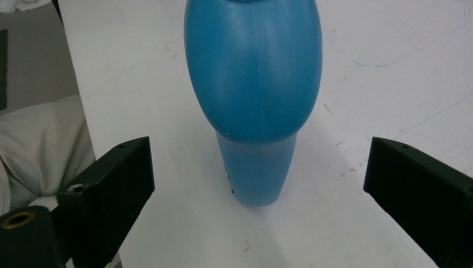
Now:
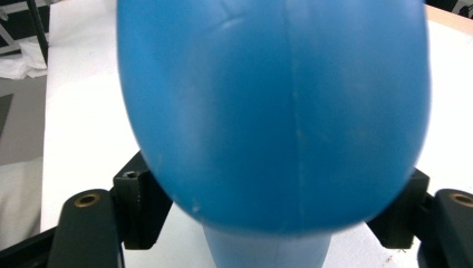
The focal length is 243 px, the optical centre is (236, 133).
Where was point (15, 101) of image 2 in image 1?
[10, 37]
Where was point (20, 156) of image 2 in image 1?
[30, 95]
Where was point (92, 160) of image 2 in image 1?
[121, 103]
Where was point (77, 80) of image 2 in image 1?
[93, 30]
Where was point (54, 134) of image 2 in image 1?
[85, 81]
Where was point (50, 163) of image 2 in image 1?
[88, 106]
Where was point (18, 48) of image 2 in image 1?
out of view
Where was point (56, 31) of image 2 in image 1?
out of view
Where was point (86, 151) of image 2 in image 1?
[115, 96]
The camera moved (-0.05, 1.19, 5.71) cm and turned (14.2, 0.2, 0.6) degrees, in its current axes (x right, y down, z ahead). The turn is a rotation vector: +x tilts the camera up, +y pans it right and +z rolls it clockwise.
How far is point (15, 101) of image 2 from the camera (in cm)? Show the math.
Same point in image 1: (10, 37)
Lens distortion: small
Corrected for the turn = (10, 37) rotated by (-14.2, -0.2, -0.6) degrees = (22, 104)
Parallax in x = 22 - 15 = 7 px, too small to triangulate
Estimated depth ≈ 140.3 cm
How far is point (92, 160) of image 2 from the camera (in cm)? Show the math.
Same point in image 1: (121, 103)
Lens distortion: small
Corrected for the turn = (121, 103) rotated by (-14.2, -0.2, -0.6) degrees = (120, 165)
Parallax in x = 120 - 92 = 28 px
Pixels from centre = 120 - 236 = -116 px
Depth = (focal length × move right - pixels from centre × move ahead) / parallax = (243 × (-0.05) - (-116) × 5.71) / 28 = (-12.15 - (-662.36)) / 28 = 650.21 / 28 = 23.2 cm
